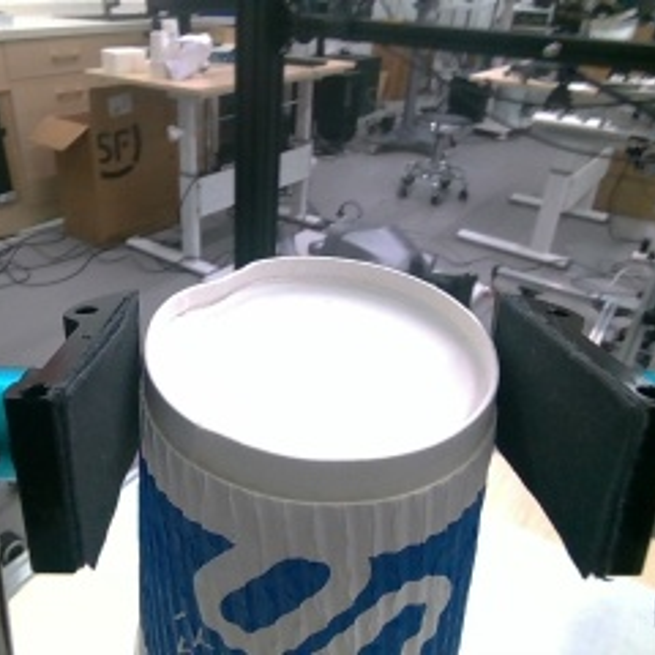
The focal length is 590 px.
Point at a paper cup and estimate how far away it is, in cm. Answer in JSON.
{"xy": [323, 369], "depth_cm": 9.5}
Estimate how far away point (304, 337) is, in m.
0.102
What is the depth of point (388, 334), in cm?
10.3
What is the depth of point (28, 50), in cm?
244.5
